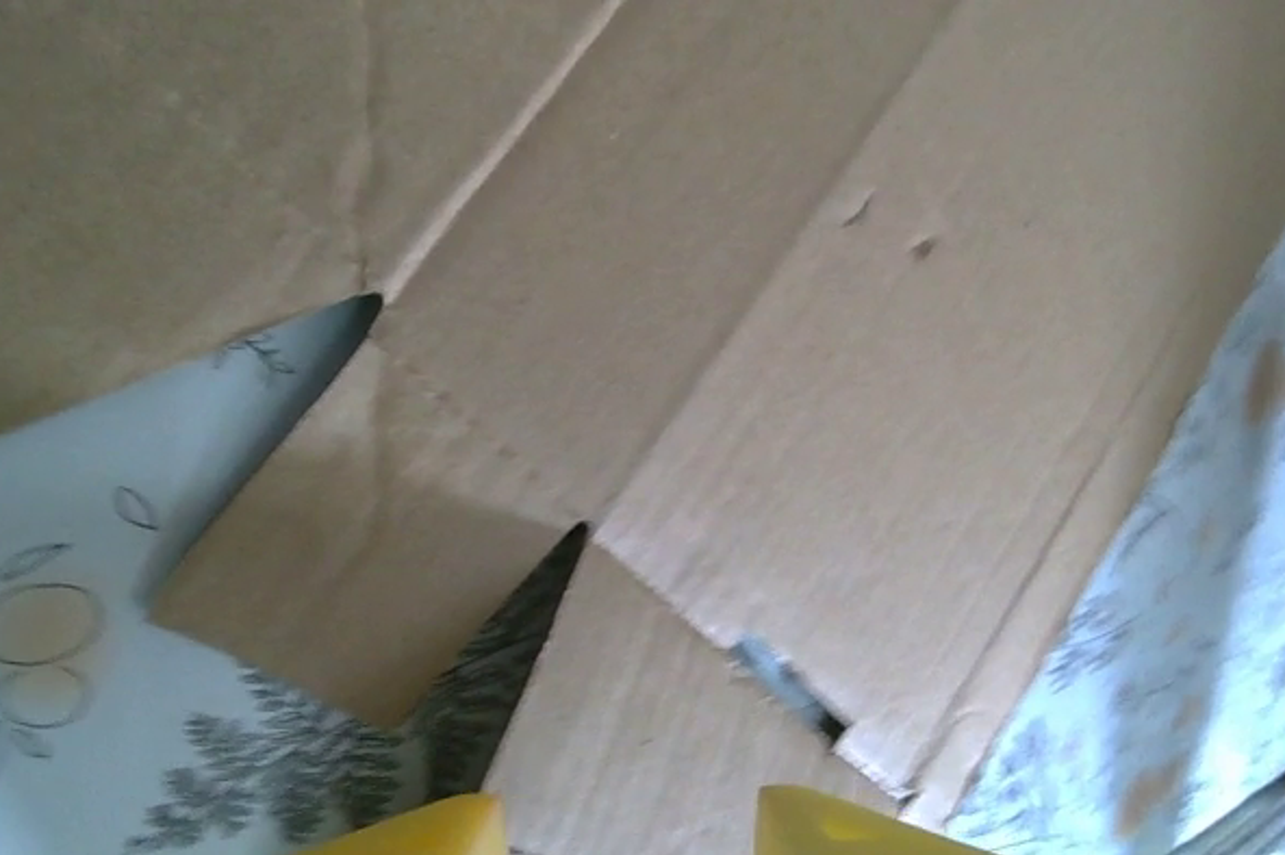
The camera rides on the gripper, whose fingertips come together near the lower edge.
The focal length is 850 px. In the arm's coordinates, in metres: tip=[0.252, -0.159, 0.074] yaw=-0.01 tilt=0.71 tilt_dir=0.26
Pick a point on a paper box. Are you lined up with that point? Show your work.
Paper box: pixel (828, 326)
Spot straight below the gripper: (397, 657)
Error right in the picture ≈ 0.102 m
Error up in the picture ≈ 0.049 m
Picture right, in the arm's axes = (cos(yaw), sin(yaw)) = (cos(-0.01), sin(-0.01)) = (1.000, -0.010)
Picture up, in the arm's axes = (-sin(yaw), cos(yaw)) = (0.010, 1.000)
Move = error right × picture right + error up × picture up = 0.102 × (1.000, -0.010) + 0.049 × (0.010, 1.000) = (0.102, 0.048) m
Target = tip + move = (0.252, -0.159) + (0.102, 0.048) = (0.354, -0.111) m
Distance to move = √(0.102² + 0.048²) = 0.113 m
Lined up (within 0.02 m)? 0.113 ≥ 0.02, so no
